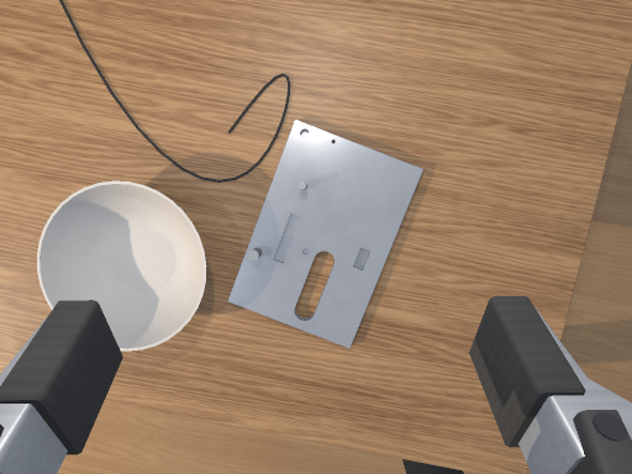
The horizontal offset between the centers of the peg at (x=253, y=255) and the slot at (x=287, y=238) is 0.038 metres.
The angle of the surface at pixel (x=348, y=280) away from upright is 90 degrees.
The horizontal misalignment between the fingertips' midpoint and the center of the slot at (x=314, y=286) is 0.070 metres.
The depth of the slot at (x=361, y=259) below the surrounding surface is 0.006 metres.
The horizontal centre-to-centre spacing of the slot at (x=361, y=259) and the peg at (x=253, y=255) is 0.119 metres.
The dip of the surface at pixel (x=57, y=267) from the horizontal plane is 61 degrees.
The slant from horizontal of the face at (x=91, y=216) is 50 degrees.
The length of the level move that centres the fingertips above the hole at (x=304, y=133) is 0.103 metres.
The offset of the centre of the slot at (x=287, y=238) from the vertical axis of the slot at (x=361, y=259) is 0.087 metres.
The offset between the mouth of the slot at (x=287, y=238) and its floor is 0.005 metres.
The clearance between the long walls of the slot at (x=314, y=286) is 0.024 metres.
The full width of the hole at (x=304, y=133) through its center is 0.010 metres.
